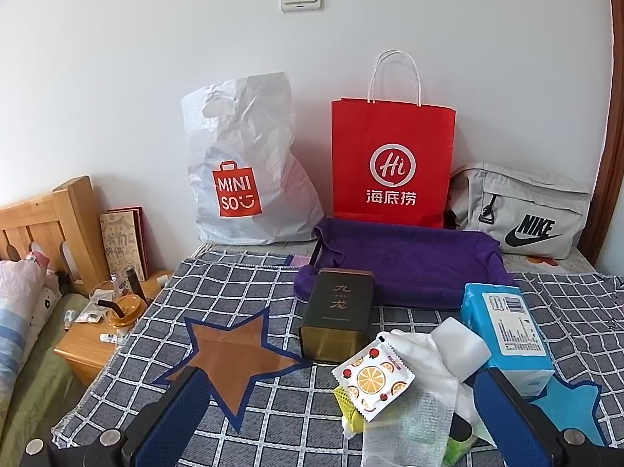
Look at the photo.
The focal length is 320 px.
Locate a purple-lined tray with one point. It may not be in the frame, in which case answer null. <410, 257>
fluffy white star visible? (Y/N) N.
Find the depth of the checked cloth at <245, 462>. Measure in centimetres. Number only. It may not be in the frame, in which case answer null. 26.6
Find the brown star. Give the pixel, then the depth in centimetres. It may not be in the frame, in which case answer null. <235, 354>, 38.1 centimetres
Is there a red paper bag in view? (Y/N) Y.
